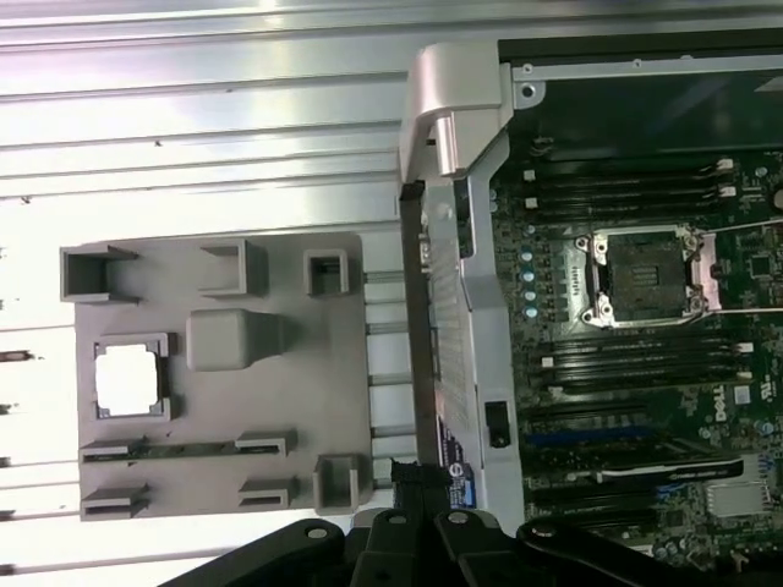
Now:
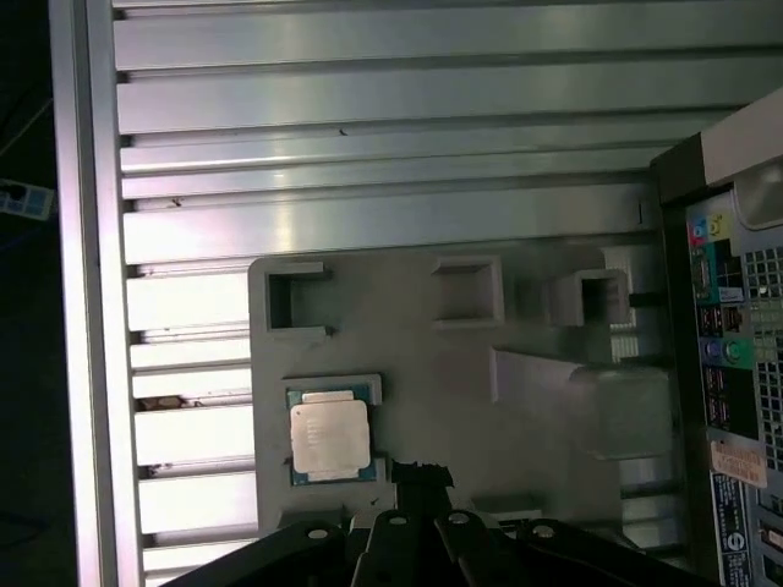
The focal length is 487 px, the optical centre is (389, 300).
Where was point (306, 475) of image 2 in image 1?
[108, 410]
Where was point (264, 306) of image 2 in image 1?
[62, 277]
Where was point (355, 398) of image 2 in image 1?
[147, 350]
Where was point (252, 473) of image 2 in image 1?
[75, 411]
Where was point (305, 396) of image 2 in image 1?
[108, 349]
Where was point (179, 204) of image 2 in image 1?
[28, 202]
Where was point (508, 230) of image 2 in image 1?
[283, 220]
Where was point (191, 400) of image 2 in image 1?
[36, 355]
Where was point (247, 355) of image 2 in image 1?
[73, 318]
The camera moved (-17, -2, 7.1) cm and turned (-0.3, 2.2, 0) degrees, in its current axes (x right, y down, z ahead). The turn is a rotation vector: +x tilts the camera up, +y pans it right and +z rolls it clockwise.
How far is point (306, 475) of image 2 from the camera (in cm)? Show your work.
Match in image 1: (108, 410)
Lens distortion: small
Without the rotation = (108, 410) rotated by (0.3, -2.2, 0) degrees = (83, 410)
Parallax in x = 83 - 306 = -223 px
Pixels from centre = 83 - 389 = -306 px
Depth = (focal length · move right - pixels from centre · move ahead) / parallax = (487 · (-17) - (-306) · 7.1) / (-223) = (-8279 - (-2172.6)) / (-223) = -6106.4 / (-223) = 27.4 cm
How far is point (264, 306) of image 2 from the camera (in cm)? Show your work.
Match in image 1: (62, 277)
Lens distortion: small
Without the rotation = (62, 277) rotated by (0.3, -2.2, 0) degrees = (34, 274)
Parallax in x = 34 - 264 = -230 px
Pixels from centre = 34 - 389 = -355 px
Depth = (focal length · move right - pixels from centre · move ahead) / parallax = (487 · (-17) - (-355) · 7.1) / (-230) = (-8279 - (-2520.5)) / (-230) = -5758.5 / (-230) = 25.0 cm
